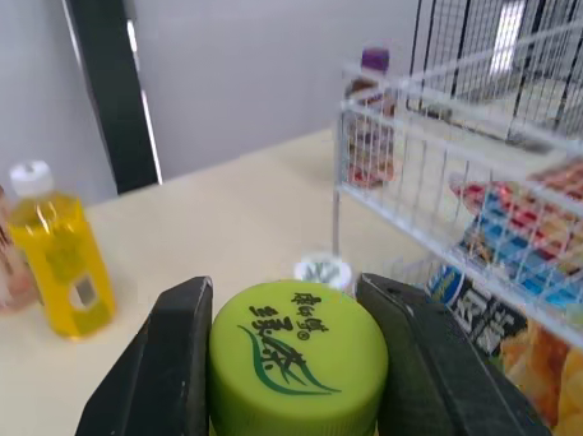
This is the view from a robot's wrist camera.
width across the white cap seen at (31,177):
3 centimeters
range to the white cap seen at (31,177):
37 centimeters
